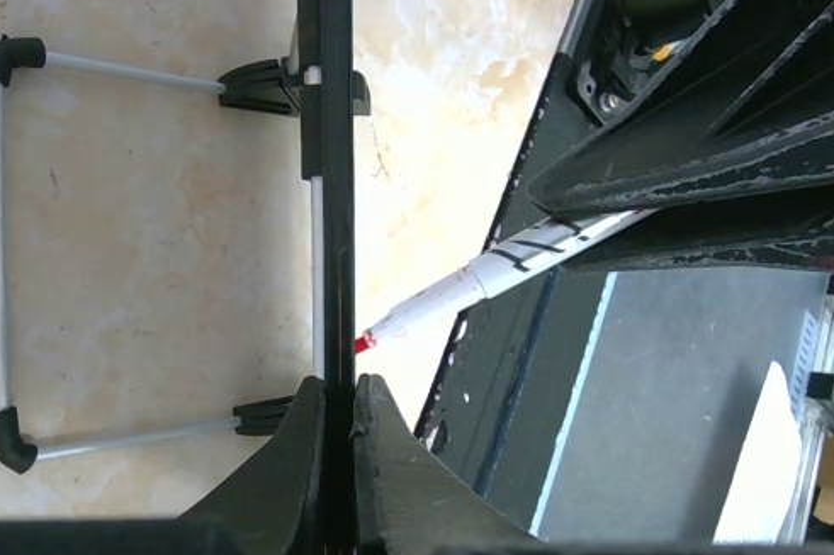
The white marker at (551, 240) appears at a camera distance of 16 centimeters.
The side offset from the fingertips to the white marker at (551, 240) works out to 4 centimeters to the right.
